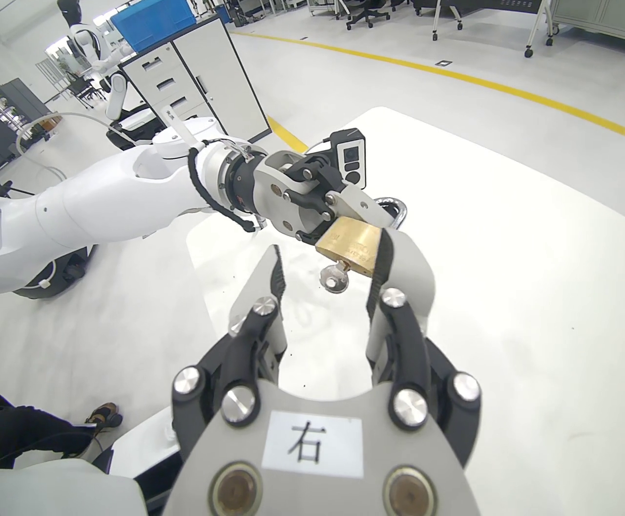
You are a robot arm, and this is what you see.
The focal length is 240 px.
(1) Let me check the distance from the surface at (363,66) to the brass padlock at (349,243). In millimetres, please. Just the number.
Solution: 3045
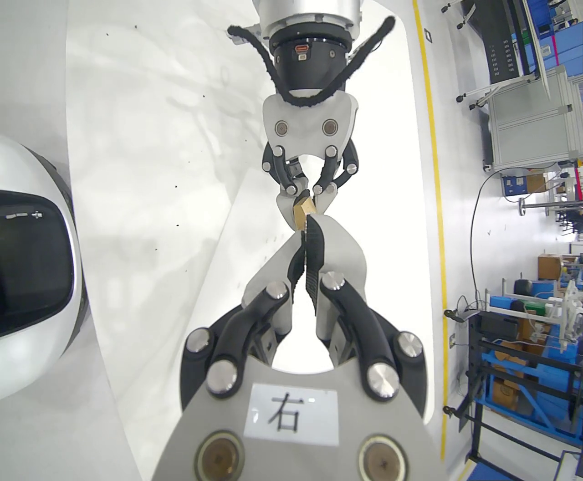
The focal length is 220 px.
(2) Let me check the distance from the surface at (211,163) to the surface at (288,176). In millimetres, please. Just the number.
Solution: 134
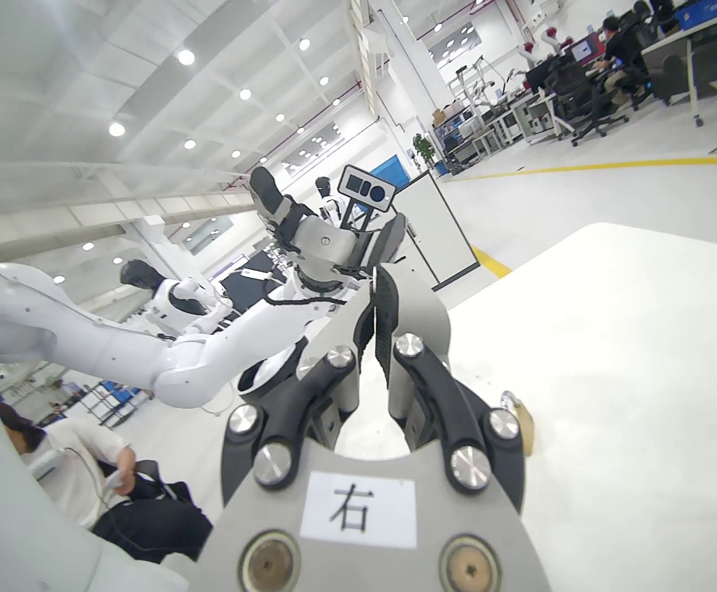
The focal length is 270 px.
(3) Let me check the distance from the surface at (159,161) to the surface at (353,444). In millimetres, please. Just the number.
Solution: 5801
